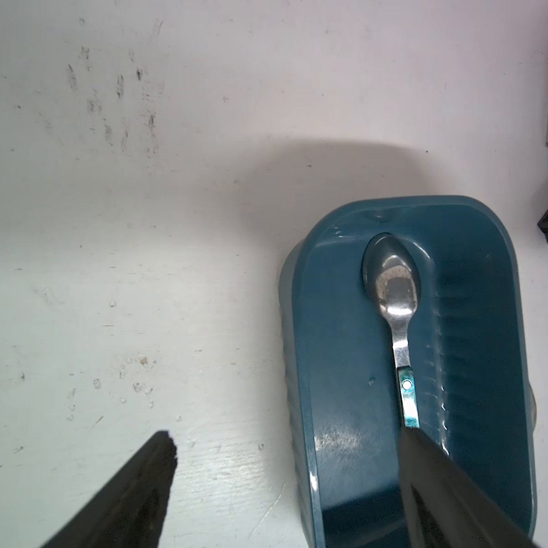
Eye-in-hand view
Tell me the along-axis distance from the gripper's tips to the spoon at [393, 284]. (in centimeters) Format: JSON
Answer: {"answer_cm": 13.9}
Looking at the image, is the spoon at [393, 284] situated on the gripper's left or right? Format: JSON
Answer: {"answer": "right"}
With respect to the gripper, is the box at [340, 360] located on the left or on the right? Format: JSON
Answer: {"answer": "right"}
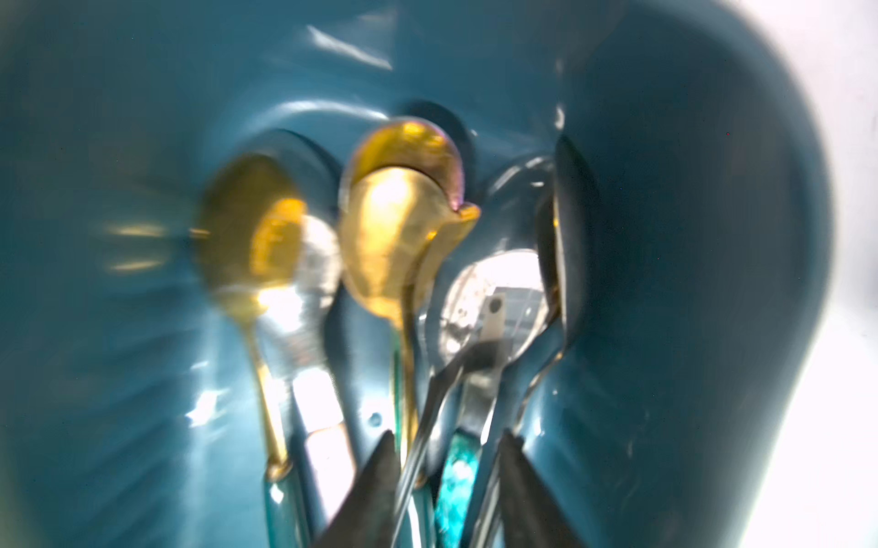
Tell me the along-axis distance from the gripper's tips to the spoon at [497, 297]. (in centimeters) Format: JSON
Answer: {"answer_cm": 2.0}
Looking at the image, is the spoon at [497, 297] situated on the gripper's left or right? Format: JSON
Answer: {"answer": "right"}
